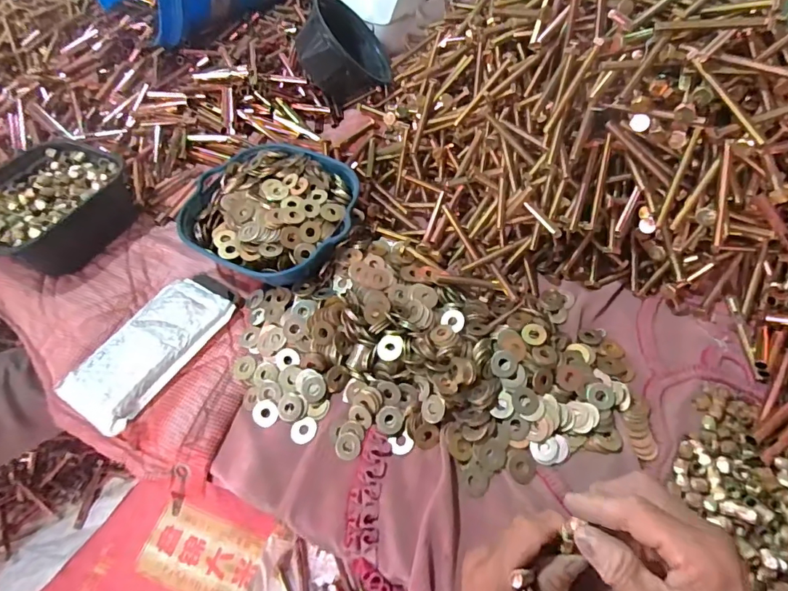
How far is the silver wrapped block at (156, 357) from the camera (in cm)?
49.8
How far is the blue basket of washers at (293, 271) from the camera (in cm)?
56.7
